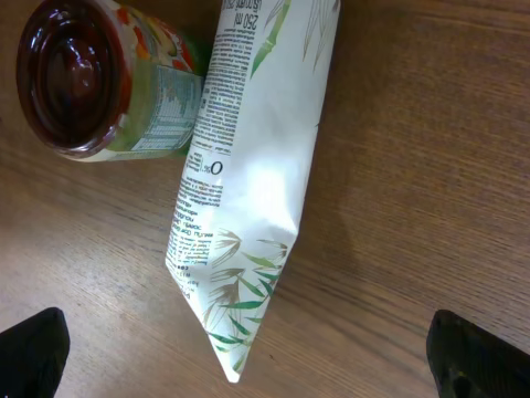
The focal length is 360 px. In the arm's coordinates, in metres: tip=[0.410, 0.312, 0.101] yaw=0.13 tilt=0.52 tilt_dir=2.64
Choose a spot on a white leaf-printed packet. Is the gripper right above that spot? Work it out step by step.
White leaf-printed packet: at (251, 154)
Spot straight below the gripper: (328, 239)
Offset right in the image: about -0.025 m
Offset up in the image: about 0.045 m
Image right, in the arm's axes = (cos(yaw), sin(yaw)) = (cos(0.13), sin(0.13)) = (0.992, 0.130)
Image up, in the arm's axes = (-sin(yaw), cos(yaw)) = (-0.130, 0.992)
Move = offset right * image right + offset up * image up = -0.025 * (0.992, 0.130) + 0.045 * (-0.130, 0.992) = (-0.031, 0.041) m
New position = tip + move = (0.410, 0.312) + (-0.031, 0.041) = (0.379, 0.353) m
Length of the move = sqrt((-0.031)^2 + 0.041^2) = 0.051 m
Lined up (within 0.02 m)? 0.051 >= 0.02, so no
